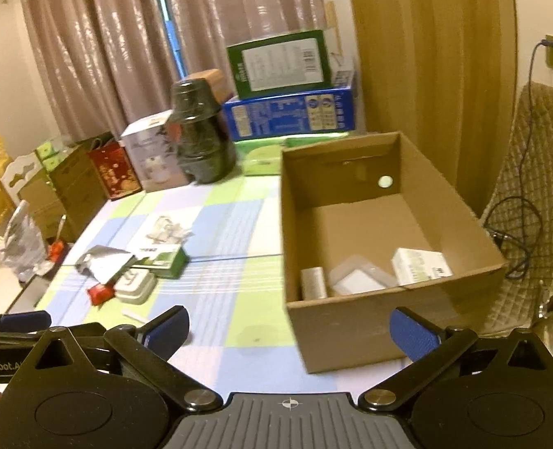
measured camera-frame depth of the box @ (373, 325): 27 cm
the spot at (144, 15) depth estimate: 128 cm
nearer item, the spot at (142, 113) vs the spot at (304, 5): the spot at (304, 5)
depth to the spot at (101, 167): 74 cm
